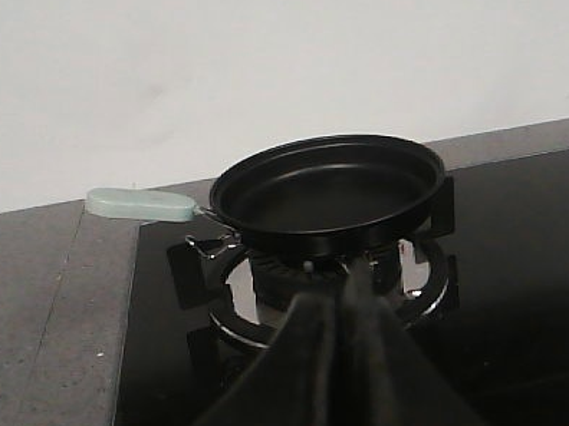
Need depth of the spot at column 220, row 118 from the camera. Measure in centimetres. 74.6
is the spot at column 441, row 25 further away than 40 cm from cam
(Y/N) Y
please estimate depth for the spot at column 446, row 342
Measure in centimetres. 44.5
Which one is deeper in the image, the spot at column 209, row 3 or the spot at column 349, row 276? spot at column 209, row 3
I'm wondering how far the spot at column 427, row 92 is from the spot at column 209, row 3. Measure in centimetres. 25.3
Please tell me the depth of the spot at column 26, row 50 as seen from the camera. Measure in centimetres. 68.8
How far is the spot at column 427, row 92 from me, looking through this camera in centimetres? 76.6
